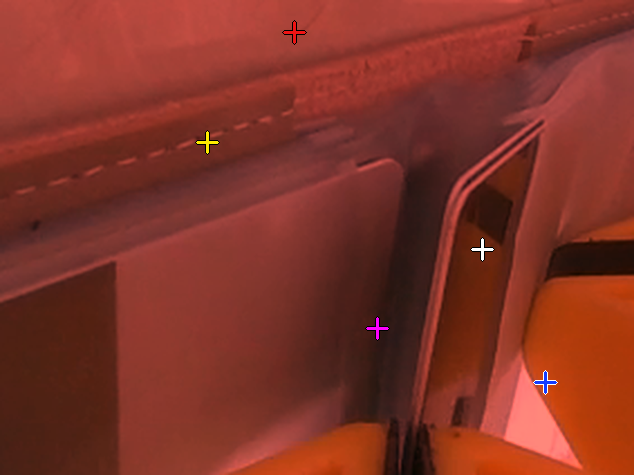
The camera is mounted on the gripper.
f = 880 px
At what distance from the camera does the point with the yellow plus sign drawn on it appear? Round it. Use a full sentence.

The camera's distance to the point with the yellow plus sign drawn on it comes out to 9 cm.

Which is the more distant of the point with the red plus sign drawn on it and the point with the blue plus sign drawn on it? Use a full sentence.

Ranking the point with the red plus sign drawn on it and the point with the blue plus sign drawn on it by depth, the farther comes out as the point with the blue plus sign drawn on it.

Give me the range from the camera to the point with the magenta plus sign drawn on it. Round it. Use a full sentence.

The distance from the camera to the point with the magenta plus sign drawn on it is 11 cm.

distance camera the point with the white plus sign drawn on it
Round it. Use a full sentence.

The image puts the point with the white plus sign drawn on it at a depth of 11 cm.

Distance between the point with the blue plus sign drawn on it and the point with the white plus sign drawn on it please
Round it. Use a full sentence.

Taking depth into account, the point with the blue plus sign drawn on it and the point with the white plus sign drawn on it are 3 cm apart.

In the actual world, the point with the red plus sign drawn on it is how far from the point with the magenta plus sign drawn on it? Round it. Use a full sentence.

The point with the red plus sign drawn on it and the point with the magenta plus sign drawn on it sit about 4 cm from each other.

